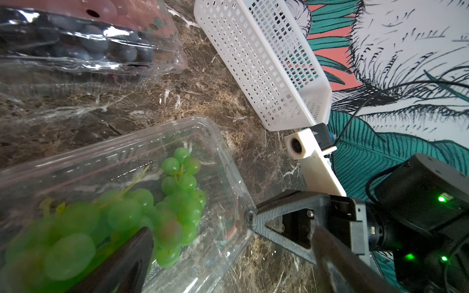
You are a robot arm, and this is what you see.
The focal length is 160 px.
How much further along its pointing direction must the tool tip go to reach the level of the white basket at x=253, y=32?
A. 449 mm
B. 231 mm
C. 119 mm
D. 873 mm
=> B
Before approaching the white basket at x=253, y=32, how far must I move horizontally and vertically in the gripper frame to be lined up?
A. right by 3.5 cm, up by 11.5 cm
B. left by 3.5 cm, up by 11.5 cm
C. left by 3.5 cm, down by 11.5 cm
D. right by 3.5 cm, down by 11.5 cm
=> A
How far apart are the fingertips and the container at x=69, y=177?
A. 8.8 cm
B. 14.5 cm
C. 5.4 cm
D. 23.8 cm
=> B
